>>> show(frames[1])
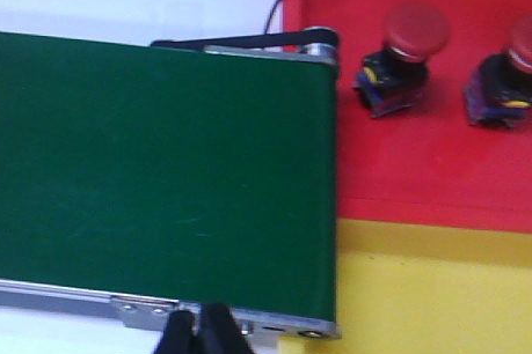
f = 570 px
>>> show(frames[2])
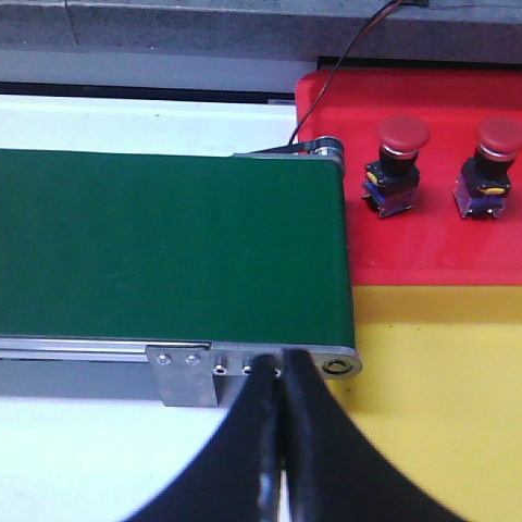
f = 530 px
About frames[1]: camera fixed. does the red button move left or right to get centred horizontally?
Left.
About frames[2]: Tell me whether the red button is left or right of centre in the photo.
Right.
